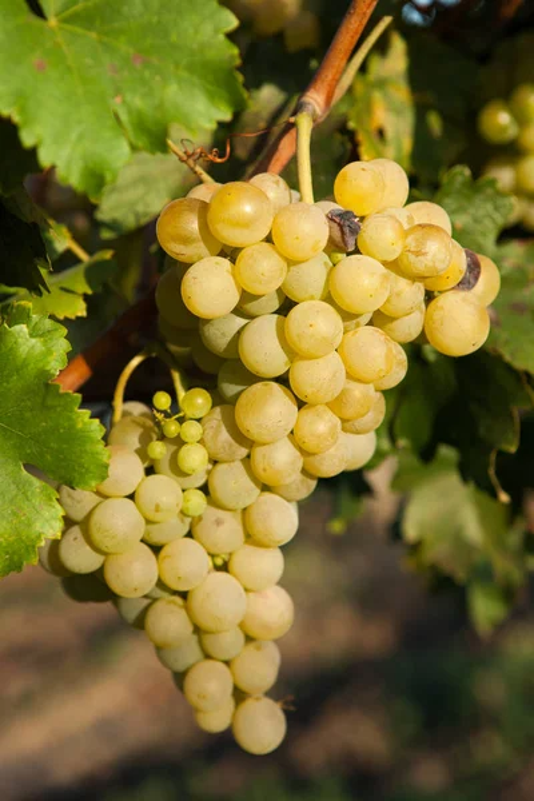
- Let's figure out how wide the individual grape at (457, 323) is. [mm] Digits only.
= 15
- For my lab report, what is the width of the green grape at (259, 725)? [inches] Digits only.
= 0.6
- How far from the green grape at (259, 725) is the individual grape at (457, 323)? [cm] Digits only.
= 11.1
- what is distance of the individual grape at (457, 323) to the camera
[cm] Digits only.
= 32.5
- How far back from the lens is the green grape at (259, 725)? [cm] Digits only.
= 35.0
